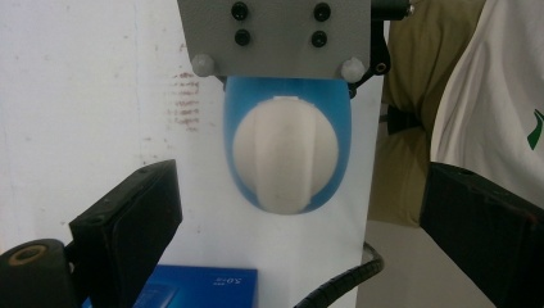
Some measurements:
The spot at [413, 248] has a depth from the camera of 0.891m.
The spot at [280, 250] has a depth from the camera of 0.377m.
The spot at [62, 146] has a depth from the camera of 0.361m.
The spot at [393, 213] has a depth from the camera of 0.475m.
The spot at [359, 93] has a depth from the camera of 0.336m.
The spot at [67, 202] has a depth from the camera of 0.375m.
